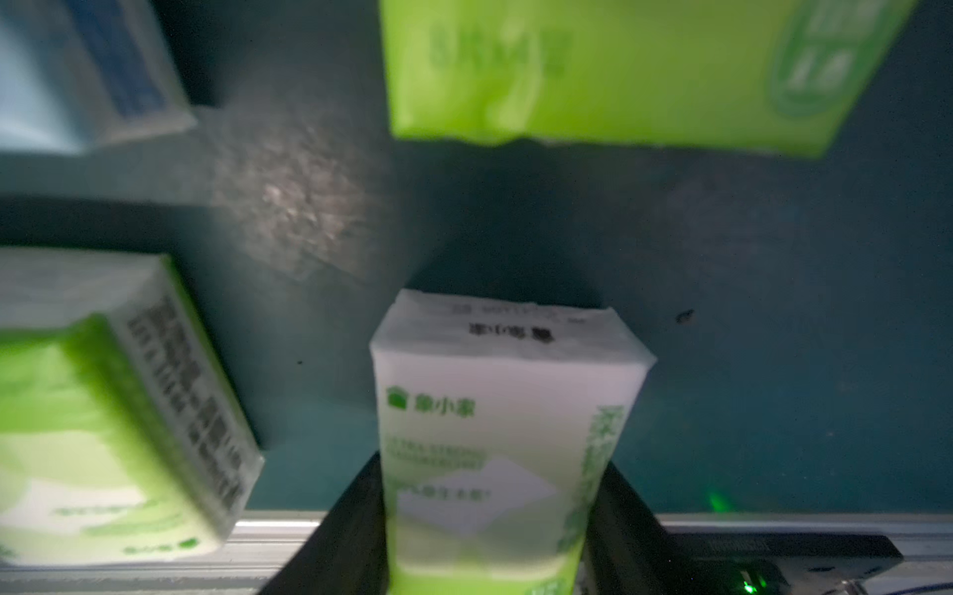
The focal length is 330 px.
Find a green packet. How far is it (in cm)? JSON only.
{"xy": [130, 459], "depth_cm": 6.7}
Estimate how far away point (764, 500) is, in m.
0.16
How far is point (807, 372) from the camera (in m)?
0.11
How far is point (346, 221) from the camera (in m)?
0.07
